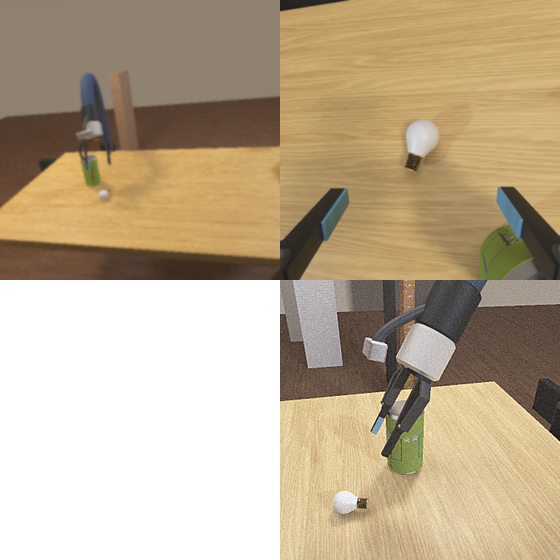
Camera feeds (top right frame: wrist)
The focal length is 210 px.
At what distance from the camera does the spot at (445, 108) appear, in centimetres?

Around 24.4 cm.

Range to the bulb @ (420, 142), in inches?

Around 8.1 in.

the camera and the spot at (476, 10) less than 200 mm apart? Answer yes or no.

No.

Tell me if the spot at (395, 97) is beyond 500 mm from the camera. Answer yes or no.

No.

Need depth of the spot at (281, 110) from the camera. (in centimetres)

Around 30.1 cm.

